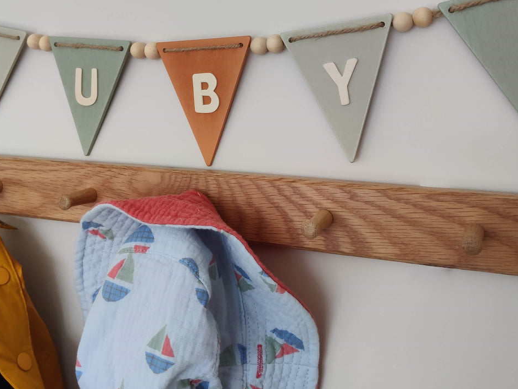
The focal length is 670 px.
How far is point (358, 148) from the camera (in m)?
0.666
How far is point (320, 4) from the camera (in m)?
0.684
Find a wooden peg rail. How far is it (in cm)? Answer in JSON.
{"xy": [263, 206], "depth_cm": 69.2}
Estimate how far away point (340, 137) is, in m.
0.661
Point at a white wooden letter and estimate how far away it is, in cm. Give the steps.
Pixel: (341, 78)
Edge pixels: (334, 62), (345, 105)
Apparent size = sqrt((345 - 334)^2 + (105 - 62)^2) = 44 px
True size ≈ 4.3 cm
Depth = focal length * true size / apparent size = 670 * 4.3 / 44 = 65.5 cm
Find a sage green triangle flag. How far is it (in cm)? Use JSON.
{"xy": [517, 40], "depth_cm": 59.4}
